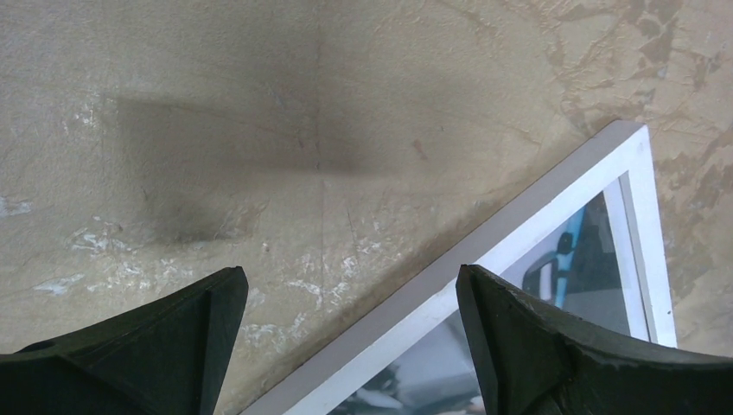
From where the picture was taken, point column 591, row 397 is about 2.6 inches away.
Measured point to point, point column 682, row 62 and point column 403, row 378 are 10.5 inches apart.
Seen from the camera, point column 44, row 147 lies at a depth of 5.1 inches.
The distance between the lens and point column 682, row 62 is 9.3 inches.
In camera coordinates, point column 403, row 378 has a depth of 8.8 inches.
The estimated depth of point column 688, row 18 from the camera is 8.8 inches.
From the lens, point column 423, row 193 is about 7.7 inches away.
